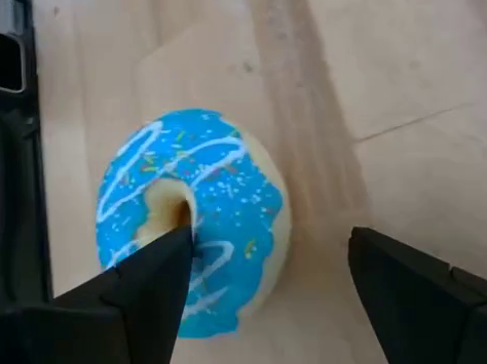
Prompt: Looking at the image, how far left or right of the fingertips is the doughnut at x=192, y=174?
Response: It's 2.5 centimetres left.

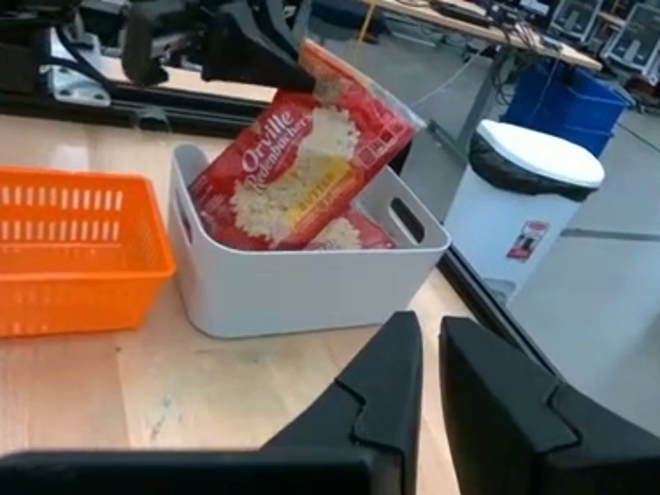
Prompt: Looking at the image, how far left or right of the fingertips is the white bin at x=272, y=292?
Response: It's 7.5 centimetres left.

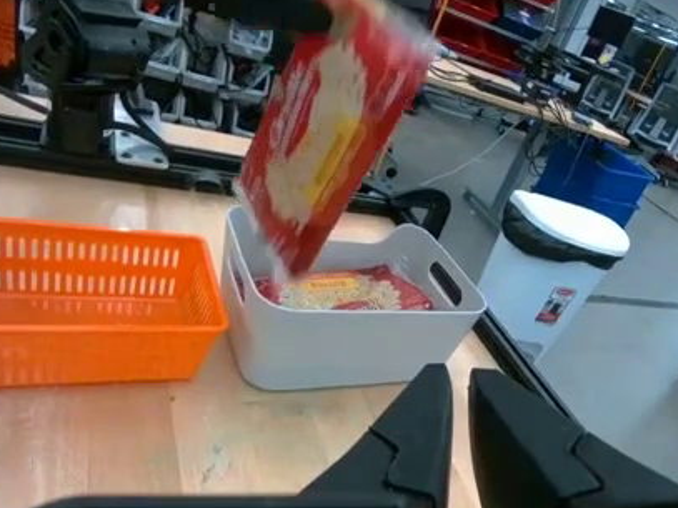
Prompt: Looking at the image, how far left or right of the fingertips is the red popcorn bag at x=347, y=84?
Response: It's 4.3 centimetres left.

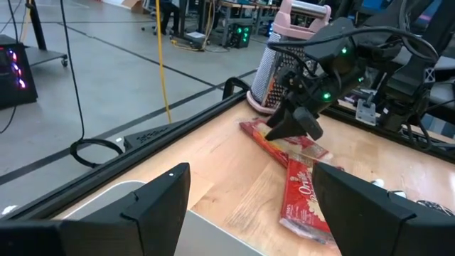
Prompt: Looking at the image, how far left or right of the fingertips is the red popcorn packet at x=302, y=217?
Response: It's 8.5 centimetres right.

